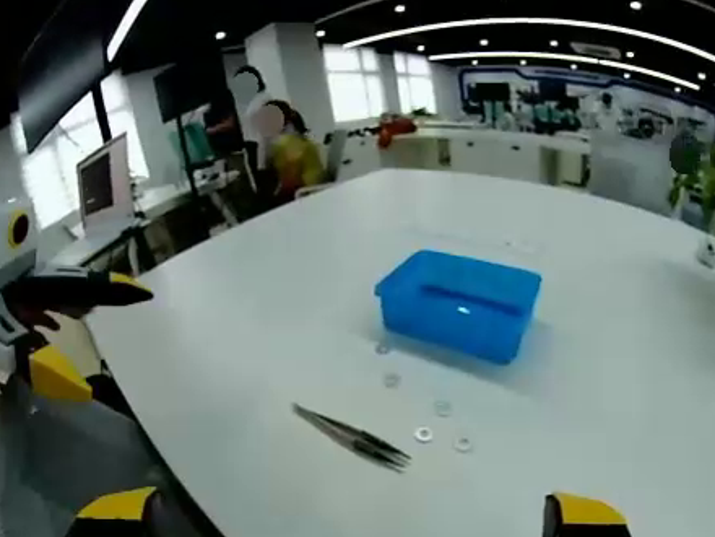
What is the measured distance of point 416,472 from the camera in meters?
0.225

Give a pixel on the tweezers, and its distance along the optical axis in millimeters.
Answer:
(350, 435), 265 millimeters

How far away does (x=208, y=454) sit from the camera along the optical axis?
0.256 m

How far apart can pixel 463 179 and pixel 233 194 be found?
184.0 cm

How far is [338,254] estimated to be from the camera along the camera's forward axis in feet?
2.007

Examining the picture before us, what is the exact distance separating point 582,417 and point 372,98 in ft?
21.000

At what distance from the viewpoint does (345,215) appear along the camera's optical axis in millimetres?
824

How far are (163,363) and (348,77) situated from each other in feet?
19.739

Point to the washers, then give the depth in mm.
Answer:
(426, 435), 256 mm

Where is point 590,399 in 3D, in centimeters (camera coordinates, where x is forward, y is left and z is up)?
(25.5, -22.5, -11.3)

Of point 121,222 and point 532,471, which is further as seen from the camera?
point 121,222

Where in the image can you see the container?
(459, 303)

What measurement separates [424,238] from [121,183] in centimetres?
75.6

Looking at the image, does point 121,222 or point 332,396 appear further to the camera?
point 121,222

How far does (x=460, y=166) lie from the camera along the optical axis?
278.9 cm

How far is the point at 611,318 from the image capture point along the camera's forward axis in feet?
1.171

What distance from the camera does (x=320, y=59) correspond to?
3.951 m

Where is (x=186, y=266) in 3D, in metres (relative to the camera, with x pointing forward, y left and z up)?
(0.702, 0.380, 0.017)

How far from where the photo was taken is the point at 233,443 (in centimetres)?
26.8
